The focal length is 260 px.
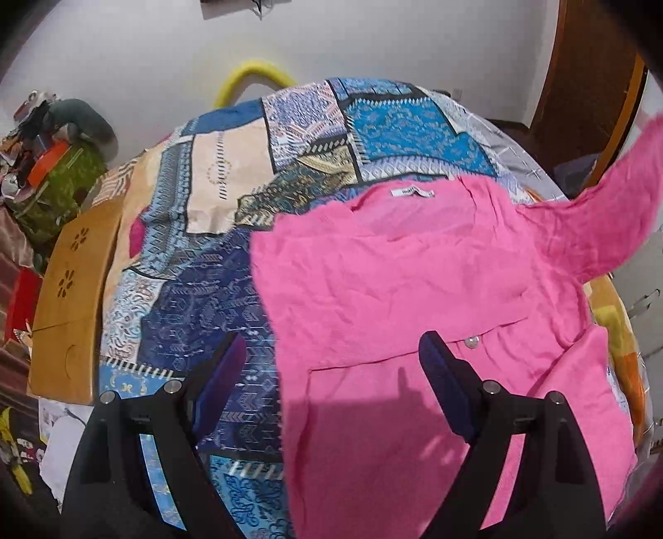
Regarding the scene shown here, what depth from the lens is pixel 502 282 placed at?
0.680ft

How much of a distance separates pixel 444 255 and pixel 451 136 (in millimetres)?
350

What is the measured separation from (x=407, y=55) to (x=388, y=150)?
1.26 m

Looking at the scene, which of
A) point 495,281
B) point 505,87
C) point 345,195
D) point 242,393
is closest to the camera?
point 242,393

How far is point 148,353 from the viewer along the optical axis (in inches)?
9.03

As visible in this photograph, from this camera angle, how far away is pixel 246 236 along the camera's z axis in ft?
0.95

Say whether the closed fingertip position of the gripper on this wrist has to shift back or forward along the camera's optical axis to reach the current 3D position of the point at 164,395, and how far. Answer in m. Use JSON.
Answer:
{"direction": "back", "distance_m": 0.068}

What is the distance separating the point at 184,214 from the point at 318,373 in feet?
1.10

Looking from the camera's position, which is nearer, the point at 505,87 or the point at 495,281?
the point at 495,281

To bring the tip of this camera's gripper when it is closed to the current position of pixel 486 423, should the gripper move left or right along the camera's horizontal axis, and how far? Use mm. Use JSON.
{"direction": "right", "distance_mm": 45}

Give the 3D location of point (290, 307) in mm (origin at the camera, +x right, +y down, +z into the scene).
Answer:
(-34, 32, 210)

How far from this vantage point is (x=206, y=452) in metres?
0.15

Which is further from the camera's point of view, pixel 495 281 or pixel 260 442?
pixel 495 281

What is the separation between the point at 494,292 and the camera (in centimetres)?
20.2

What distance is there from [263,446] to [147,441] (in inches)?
6.25

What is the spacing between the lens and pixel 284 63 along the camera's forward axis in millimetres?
946

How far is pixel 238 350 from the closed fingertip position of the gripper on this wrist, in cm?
5.0

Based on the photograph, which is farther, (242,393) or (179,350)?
(179,350)

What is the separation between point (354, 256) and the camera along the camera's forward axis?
0.749 ft

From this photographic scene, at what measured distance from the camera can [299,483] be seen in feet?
0.42

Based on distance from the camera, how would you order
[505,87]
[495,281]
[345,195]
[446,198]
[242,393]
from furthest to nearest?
[505,87] > [345,195] > [446,198] > [495,281] > [242,393]

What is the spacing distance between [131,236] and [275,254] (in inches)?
13.38

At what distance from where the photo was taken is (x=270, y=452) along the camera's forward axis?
153 mm

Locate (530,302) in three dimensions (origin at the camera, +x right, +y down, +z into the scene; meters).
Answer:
(0.199, 0.034, 0.197)

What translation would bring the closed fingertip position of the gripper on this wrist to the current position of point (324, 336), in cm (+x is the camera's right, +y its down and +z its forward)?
(-0.6, 1.9, 6.8)

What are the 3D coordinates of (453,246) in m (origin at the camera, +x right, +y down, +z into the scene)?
(0.117, -0.021, 0.226)

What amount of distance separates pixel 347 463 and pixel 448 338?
0.401 feet
